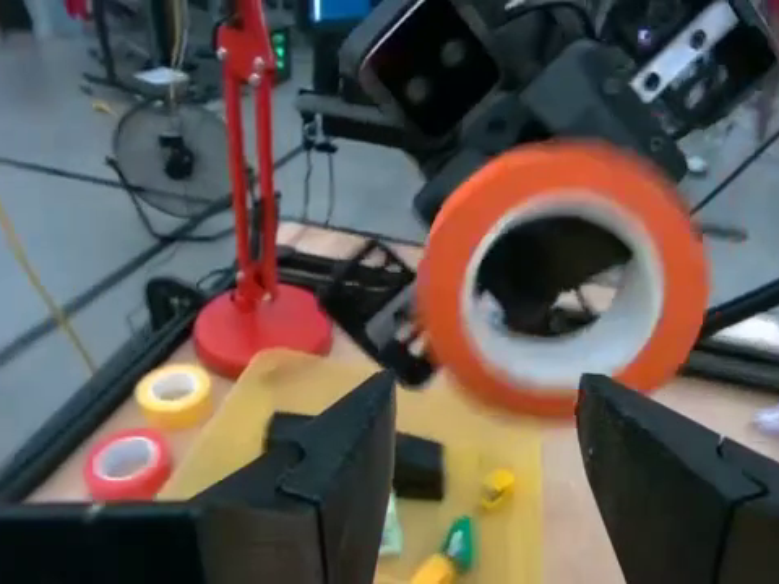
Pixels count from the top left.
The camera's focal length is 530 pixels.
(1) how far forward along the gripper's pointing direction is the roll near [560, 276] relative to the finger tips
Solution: Estimated 5.1 cm.
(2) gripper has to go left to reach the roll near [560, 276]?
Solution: no
